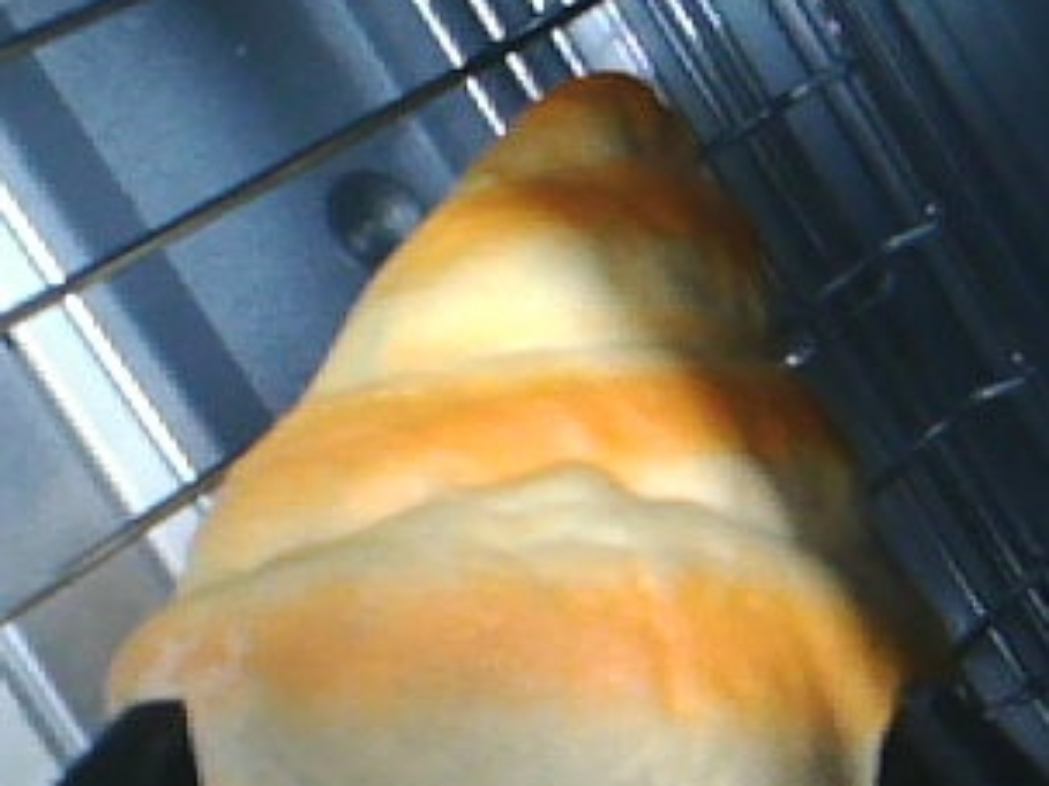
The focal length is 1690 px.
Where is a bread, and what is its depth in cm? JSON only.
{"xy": [534, 652], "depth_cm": 12.6}
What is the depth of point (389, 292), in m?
0.155
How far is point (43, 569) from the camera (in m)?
0.195
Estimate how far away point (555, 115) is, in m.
0.167
